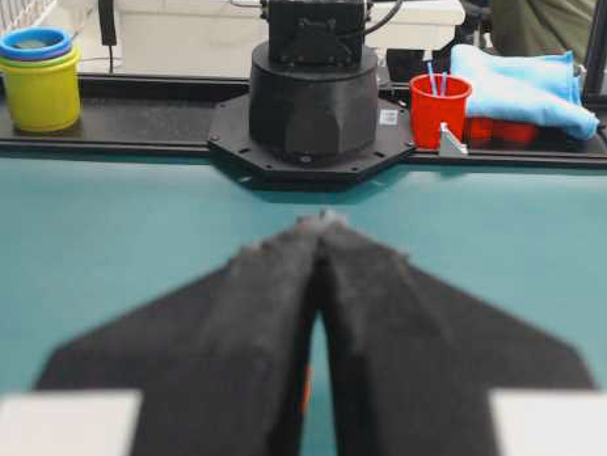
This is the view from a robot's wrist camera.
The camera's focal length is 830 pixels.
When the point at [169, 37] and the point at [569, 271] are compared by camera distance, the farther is the point at [169, 37].
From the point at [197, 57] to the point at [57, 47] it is 613 millimeters.
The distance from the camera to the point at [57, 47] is 657 millimeters.
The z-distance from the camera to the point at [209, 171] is 650 millimeters.
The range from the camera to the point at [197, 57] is 1259 millimeters.
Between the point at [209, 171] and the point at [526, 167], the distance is 255 millimeters.
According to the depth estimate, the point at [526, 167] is 674 millimeters from the camera.
